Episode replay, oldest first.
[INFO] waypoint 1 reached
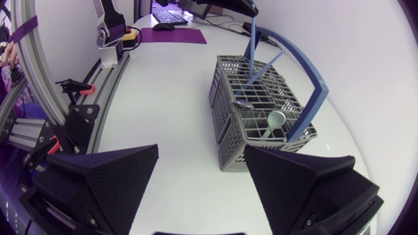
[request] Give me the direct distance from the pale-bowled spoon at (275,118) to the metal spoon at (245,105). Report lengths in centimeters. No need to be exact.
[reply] 5 cm
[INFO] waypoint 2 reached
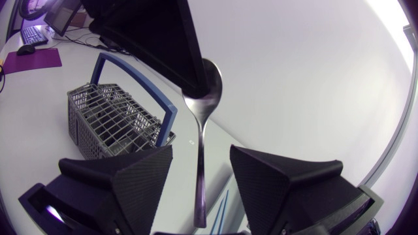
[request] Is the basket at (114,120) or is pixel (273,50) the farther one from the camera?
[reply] pixel (273,50)
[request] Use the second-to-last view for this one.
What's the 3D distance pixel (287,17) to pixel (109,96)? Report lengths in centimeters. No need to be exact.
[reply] 109 cm
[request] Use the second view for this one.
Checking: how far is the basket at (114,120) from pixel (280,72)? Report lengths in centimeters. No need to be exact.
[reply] 67 cm
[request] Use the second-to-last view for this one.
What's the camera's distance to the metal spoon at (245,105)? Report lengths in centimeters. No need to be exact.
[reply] 19 cm
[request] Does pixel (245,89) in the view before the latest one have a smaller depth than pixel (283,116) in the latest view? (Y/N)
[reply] Y
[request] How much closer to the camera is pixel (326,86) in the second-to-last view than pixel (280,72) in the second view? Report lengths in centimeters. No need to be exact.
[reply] 48 cm
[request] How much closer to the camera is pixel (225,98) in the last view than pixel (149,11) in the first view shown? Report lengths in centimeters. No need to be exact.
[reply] 271 cm
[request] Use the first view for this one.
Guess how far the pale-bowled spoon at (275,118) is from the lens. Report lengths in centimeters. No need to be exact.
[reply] 19 cm
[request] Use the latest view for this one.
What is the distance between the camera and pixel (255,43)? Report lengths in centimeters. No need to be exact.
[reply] 63 cm
